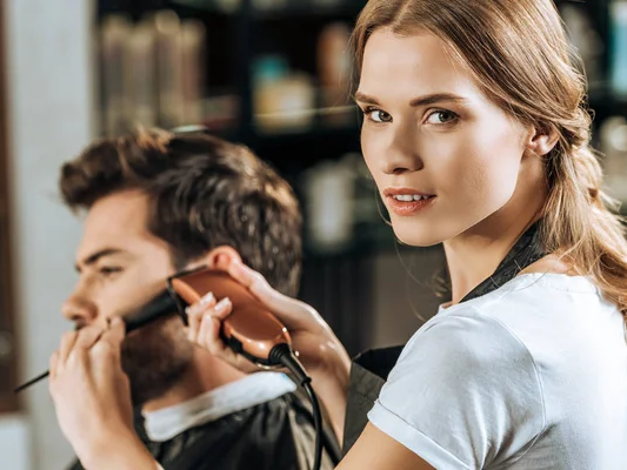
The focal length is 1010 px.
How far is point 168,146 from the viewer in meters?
1.10

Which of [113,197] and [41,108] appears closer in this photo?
[113,197]

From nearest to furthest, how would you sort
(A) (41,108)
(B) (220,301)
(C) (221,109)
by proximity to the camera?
(B) (220,301), (A) (41,108), (C) (221,109)

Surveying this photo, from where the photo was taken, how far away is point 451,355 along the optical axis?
27.0 inches

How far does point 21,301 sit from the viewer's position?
2.61m

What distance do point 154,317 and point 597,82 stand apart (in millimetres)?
2738

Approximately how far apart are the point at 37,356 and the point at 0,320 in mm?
254

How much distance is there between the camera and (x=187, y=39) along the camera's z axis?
2.83 metres

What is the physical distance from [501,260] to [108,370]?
1.34ft

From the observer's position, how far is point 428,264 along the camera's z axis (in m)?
0.95

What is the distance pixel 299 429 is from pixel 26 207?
1.73 metres

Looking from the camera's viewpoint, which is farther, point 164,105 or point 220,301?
point 164,105

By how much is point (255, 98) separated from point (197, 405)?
6.88 feet

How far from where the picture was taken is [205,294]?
0.99 meters

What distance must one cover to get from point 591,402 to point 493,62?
0.26 meters

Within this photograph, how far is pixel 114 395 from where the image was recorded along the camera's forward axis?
0.98 meters

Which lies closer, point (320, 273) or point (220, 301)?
point (220, 301)

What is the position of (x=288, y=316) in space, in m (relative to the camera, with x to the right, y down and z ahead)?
(-0.02, 0.08, 1.01)

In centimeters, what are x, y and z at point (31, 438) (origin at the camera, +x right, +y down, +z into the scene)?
(-70, 51, 252)

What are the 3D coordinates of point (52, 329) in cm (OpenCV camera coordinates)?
(-64, 23, 246)

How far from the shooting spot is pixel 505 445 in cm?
72

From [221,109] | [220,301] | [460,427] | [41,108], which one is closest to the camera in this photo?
[460,427]

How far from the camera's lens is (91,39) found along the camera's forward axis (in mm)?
2556
